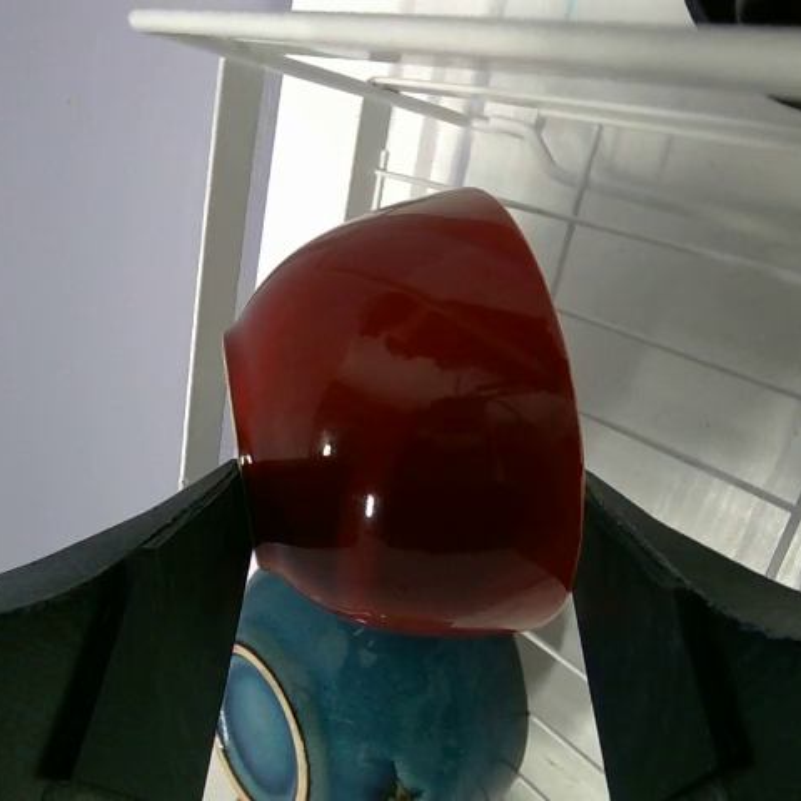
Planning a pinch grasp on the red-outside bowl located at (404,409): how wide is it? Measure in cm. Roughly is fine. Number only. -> 7
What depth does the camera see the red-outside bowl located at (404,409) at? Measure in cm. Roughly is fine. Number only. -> 12
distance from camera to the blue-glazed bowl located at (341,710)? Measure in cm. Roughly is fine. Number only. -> 19
